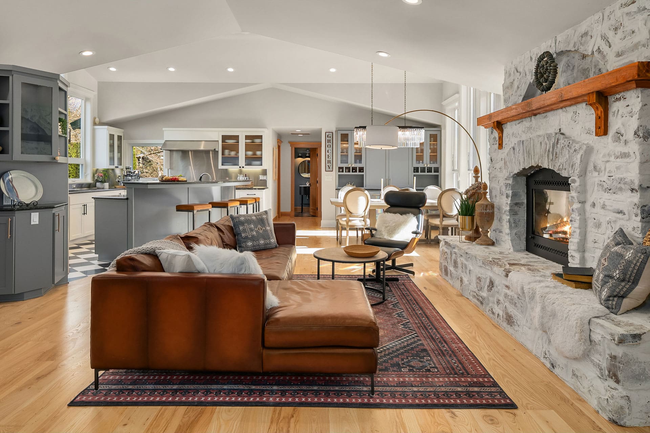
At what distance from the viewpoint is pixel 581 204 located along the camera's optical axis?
3.18 meters

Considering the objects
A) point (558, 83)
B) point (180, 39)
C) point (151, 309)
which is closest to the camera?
point (151, 309)

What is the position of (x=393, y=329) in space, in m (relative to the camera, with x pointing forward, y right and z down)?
(3.53, 0.54, 0.88)

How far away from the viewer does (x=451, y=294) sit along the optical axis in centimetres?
461

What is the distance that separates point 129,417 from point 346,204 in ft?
18.0

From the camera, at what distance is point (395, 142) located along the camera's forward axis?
274 inches

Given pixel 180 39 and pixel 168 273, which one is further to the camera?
pixel 180 39

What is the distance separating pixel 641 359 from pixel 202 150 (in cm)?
984

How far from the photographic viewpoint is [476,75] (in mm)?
5266

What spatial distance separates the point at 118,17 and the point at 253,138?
234 inches

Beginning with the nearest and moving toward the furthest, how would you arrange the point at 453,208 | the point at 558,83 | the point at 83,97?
1. the point at 558,83
2. the point at 453,208
3. the point at 83,97

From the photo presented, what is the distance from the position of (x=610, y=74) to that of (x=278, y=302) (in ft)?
7.85

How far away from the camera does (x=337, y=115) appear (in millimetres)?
10656

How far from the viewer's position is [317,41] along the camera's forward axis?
5.70 metres

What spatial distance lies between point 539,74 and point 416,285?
2409 millimetres

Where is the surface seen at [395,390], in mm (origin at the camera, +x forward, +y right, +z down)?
(2512, 390, 965)

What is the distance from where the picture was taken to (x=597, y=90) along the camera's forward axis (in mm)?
2832

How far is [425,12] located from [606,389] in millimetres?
3069

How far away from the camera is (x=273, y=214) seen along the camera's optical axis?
12.0 metres

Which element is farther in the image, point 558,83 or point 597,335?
point 558,83

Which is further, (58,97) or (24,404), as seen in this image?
(58,97)

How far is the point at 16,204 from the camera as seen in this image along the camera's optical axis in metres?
4.41

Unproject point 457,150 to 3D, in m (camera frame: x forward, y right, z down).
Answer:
(9.10, 2.67, -1.33)
